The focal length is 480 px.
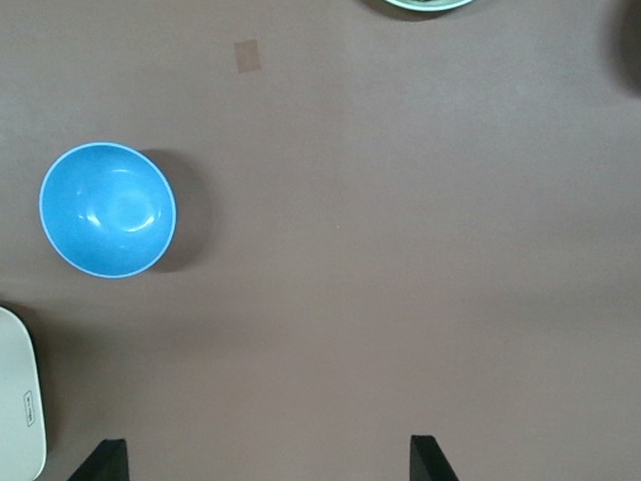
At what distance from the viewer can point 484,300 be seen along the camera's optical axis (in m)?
0.56

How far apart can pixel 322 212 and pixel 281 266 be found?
0.08 metres

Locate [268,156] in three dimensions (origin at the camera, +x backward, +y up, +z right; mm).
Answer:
(-518, 89, -56)

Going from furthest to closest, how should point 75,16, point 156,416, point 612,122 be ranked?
point 156,416
point 612,122
point 75,16

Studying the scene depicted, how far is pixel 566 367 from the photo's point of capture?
57.5cm

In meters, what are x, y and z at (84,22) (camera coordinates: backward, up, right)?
(-0.486, 0.222, -0.241)

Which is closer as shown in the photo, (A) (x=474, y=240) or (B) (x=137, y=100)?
(B) (x=137, y=100)

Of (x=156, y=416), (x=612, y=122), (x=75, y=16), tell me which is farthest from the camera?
(x=156, y=416)

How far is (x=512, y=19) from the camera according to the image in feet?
1.66

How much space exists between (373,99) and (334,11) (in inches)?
3.74

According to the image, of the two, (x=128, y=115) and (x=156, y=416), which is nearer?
(x=128, y=115)

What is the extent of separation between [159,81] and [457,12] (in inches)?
12.40

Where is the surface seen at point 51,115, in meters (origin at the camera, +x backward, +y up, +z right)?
(-0.499, 0.133, -0.286)

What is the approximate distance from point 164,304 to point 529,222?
16.71 inches

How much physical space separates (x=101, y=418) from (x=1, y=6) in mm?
465

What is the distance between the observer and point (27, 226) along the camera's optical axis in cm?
51.8

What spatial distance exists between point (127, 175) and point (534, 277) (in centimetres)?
46.7

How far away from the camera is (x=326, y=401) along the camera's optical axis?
569 mm

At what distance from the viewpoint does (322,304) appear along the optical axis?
21.57 inches

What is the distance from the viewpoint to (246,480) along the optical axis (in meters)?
0.58

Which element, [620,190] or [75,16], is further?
[620,190]

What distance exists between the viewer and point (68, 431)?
56.1 cm

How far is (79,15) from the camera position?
484 mm
